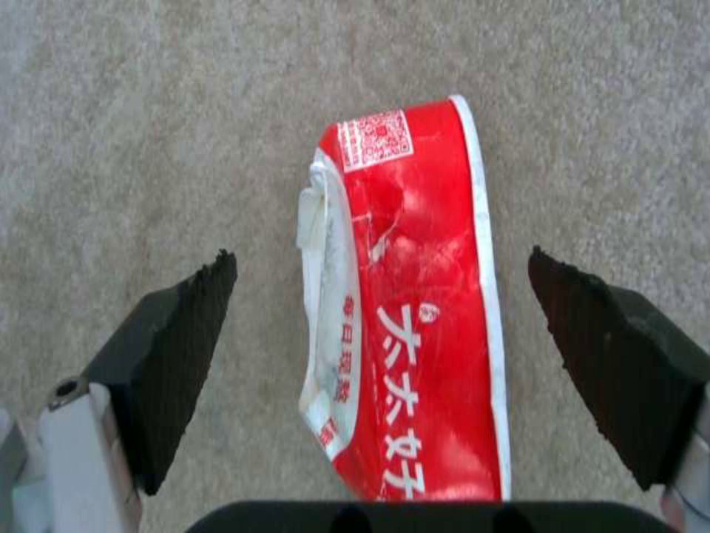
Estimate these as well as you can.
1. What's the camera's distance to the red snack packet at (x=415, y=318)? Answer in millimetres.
175 millimetres
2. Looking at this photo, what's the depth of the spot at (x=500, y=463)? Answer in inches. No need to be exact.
6 inches
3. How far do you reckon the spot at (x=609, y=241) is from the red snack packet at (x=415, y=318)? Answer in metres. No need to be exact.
0.10 metres
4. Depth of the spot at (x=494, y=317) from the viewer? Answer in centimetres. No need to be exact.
17 centimetres
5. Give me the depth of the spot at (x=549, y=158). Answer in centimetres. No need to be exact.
19 centimetres
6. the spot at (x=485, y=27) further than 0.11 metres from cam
yes
